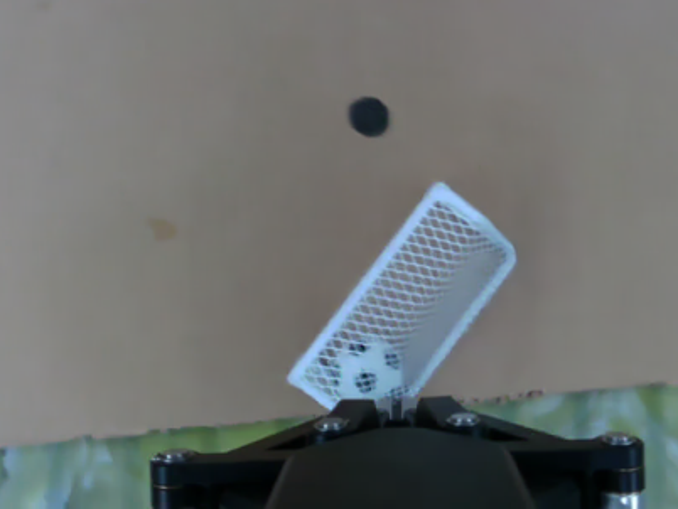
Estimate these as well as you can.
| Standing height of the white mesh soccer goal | 6.7 centimeters |
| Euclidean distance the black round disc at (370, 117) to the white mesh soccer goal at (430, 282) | 9.4 centimeters |
